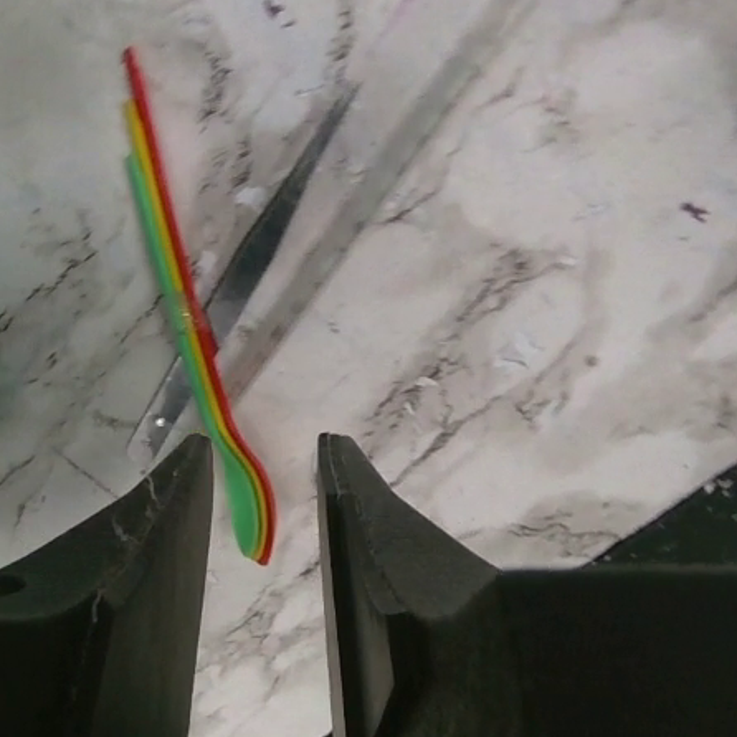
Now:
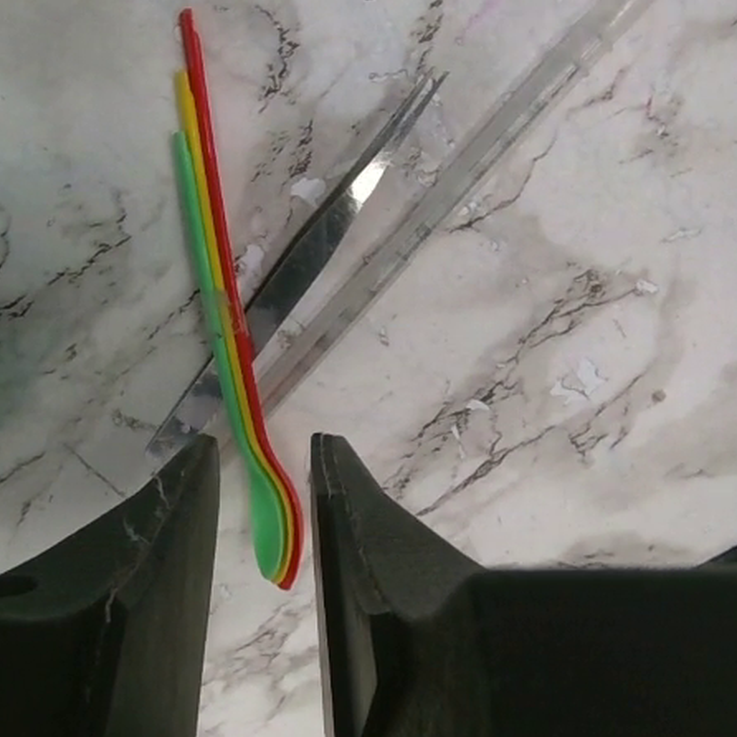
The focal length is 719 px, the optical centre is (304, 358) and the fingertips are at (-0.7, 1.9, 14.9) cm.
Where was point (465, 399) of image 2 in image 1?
[414, 376]
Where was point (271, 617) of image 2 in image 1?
[258, 598]
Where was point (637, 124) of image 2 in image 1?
[537, 116]
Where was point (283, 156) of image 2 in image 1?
[225, 169]
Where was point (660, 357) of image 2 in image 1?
[588, 325]
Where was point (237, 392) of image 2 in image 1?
[203, 385]
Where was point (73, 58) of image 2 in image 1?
[33, 98]
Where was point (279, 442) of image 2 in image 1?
[247, 428]
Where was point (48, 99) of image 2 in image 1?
[14, 136]
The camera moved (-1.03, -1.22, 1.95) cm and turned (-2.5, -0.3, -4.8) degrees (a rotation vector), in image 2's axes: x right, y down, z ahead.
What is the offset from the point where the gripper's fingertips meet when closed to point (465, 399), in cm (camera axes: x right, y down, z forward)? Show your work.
Match in image 1: (414, 376)
Lens distortion: small
Without the rotation = (414, 376) rotated by (2.5, 0.3, 4.8) degrees = (417, 354)
Parallax in x = 417 - 465 = -48 px
Pixels from centre = 417 - 304 = 113 px
Depth = (focal length · move right - pixels from centre · move ahead) / parallax = (719 · (-1.03) - 113 · 1.95) / (-48) = (-740.57 - 220.35) / (-48) = -960.92 / (-48) = 20.0 cm
Right of the camera = (x - centre x) · depth / focal length = (465 - 304) · 20.0 / 719 = 4.5 cm
Down from the camera = (y - centre y) · depth / focal length = (399 - 358) · 20.0 / 719 = 1.1 cm
Offset = (right, down, depth) - fingertips = (4.5, 1.1, 20.0) - (-0.7, 1.9, 14.9) = (5.2, -0.8, 5.1) cm
Between the fingers? no
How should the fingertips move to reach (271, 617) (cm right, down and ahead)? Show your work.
Match in image 1: (258, 598)
Lens distortion: small
Without the rotation = (258, 598) rotated by (2.5, 0.3, 4.8) degrees = (244, 559)
Parallax in y = 559 - 617 = -58 px
Pixels from centre = 559 - 358 = 201 px
Depth = (focal length · move down - pixels from centre · move ahead) / parallax = (719 · (-1.22) - 201 · 1.95) / (-58) = (-877.18 - 391.95) / (-58) = -1269.13 / (-58) = 21.9 cm
Right of the camera = (x - centre x) · depth / focal length = (271 - 304) · 21.9 / 719 = -1.0 cm
Down from the camera = (y - centre y) · depth / focal length = (617 - 358) · 21.9 / 719 = 7.9 cm
Offset = (right, down, depth) - fingertips = (-1.0, 7.9, 21.9) - (-0.7, 1.9, 14.9) = (-0.3, 6.0, 7.0) cm
Between the fingers? no
